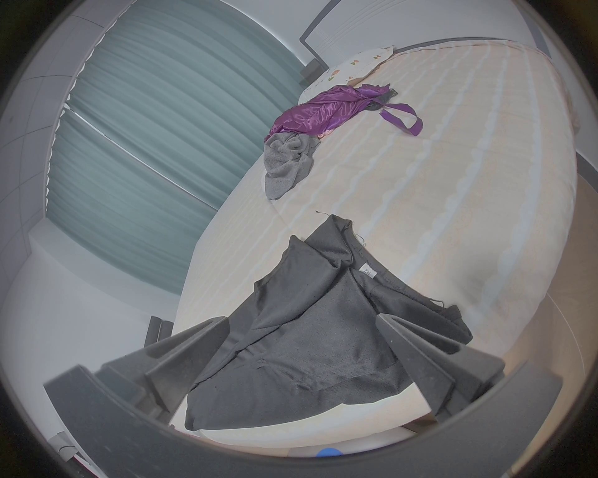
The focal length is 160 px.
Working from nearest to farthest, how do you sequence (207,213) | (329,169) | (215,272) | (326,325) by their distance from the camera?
(326,325) → (329,169) → (215,272) → (207,213)

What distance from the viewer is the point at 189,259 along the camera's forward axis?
1.933 m

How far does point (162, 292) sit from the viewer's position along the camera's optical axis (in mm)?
2001

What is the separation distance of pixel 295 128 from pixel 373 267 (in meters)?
0.455

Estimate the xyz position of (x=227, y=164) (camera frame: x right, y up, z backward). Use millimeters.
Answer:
(-719, 750, -1459)

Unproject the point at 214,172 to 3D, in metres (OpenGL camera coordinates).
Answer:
(-0.852, 0.672, -1.460)

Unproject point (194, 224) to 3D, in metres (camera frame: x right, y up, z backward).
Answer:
(-1.223, 0.172, -1.694)

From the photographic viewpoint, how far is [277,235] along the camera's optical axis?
35.7 cm

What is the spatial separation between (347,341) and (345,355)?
0.046 feet

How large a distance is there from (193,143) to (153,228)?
1134mm

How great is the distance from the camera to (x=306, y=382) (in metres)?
0.144

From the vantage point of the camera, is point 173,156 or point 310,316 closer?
point 310,316

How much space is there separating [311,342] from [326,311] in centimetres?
4.0

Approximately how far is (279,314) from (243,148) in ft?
5.425

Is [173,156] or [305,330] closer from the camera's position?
[305,330]

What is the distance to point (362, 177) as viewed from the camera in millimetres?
254

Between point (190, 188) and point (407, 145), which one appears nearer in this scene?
point (407, 145)

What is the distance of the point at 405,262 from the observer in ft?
0.487

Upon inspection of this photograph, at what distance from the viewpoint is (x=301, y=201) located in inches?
14.02

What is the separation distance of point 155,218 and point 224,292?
1.869 meters

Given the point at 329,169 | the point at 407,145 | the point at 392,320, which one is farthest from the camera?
the point at 329,169

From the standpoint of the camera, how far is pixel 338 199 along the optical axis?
27.2 cm

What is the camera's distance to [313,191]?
1.121 ft
